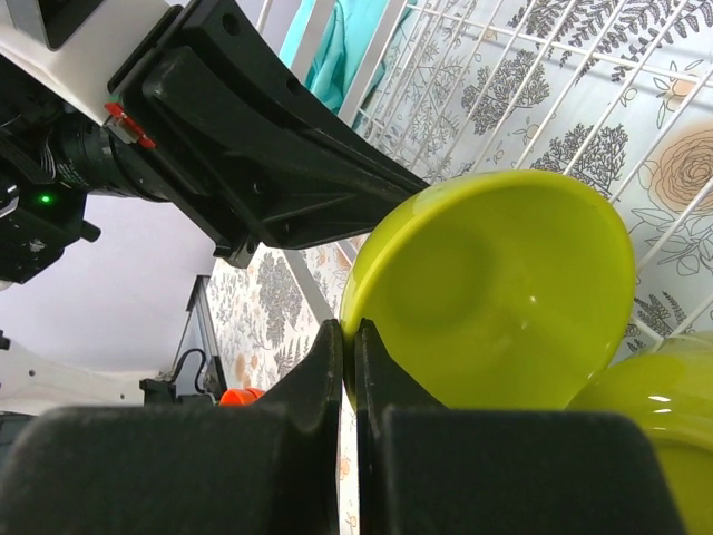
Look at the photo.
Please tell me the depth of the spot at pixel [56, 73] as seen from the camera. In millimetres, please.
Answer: I'd say 144mm.
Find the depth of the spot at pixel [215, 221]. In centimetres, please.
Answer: The camera is 20.4cm from the spot at pixel [215, 221].
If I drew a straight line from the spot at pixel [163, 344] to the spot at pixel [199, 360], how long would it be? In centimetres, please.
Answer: approx 25.5cm
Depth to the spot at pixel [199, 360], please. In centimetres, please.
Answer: The spot at pixel [199, 360] sits about 75.0cm away.
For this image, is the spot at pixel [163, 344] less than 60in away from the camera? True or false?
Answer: True
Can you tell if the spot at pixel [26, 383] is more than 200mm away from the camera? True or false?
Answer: True
